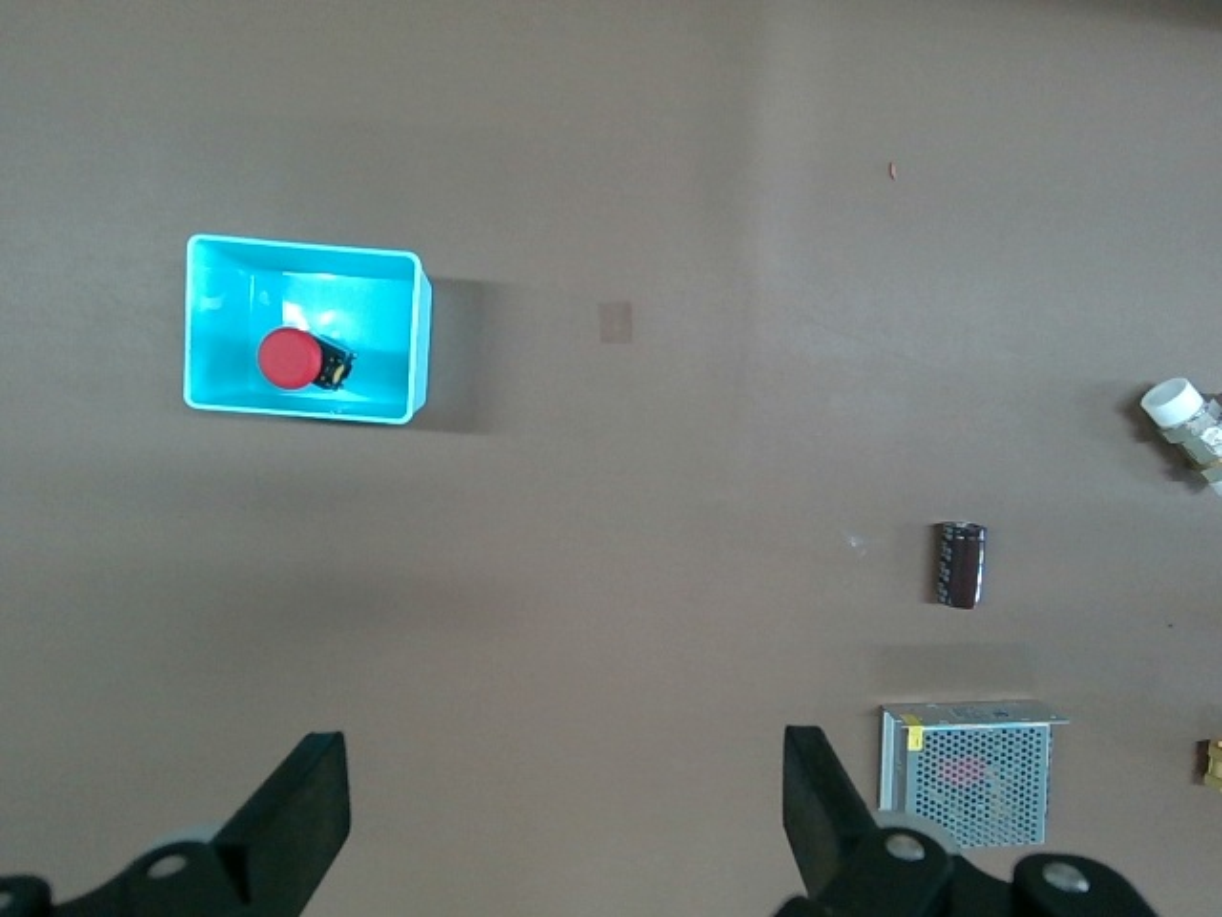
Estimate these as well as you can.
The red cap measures 0.039m across.
